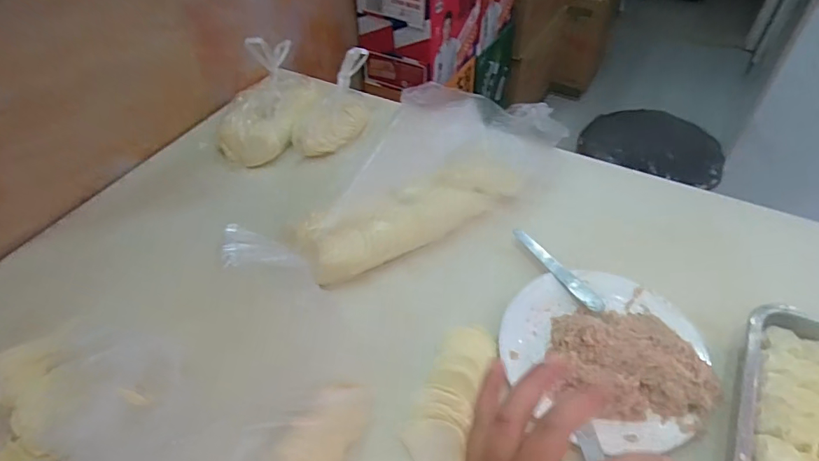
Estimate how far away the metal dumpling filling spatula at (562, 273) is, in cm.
62.4
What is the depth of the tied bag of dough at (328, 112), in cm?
82.7
